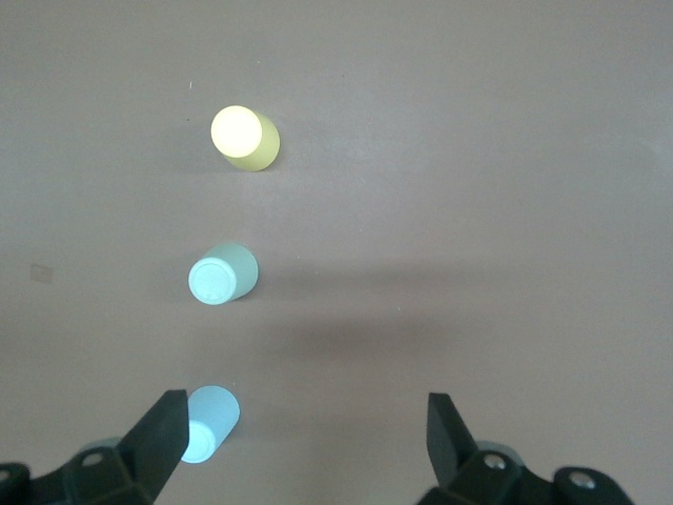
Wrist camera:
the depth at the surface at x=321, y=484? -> Approximately 23.4 inches.
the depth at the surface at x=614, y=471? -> Approximately 23.3 inches.
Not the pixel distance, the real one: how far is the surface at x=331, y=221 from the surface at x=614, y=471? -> Approximately 21.7 inches.
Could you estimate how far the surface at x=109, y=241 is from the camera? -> Approximately 21.6 inches.
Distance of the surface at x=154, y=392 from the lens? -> Approximately 22.7 inches.
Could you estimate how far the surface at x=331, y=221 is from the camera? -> Approximately 21.4 inches.
